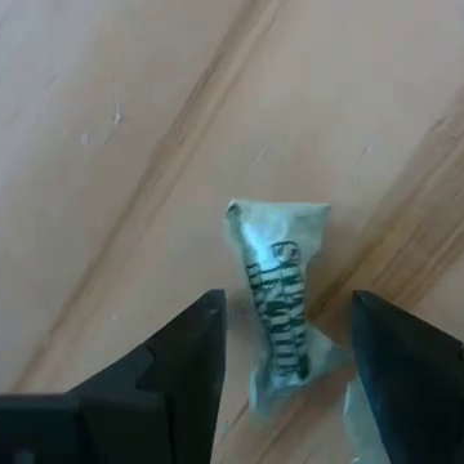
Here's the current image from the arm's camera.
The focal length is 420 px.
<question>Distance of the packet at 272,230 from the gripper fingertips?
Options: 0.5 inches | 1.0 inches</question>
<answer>1.0 inches</answer>
